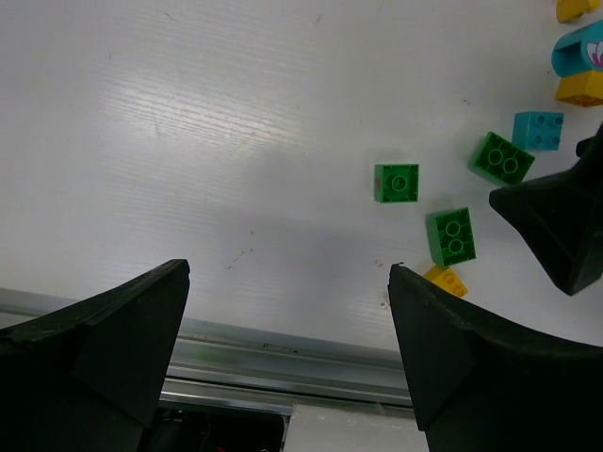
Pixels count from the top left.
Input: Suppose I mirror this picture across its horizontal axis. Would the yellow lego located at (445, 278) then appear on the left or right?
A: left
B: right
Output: B
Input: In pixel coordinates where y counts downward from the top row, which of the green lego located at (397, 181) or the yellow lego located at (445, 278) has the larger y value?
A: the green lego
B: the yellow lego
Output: B
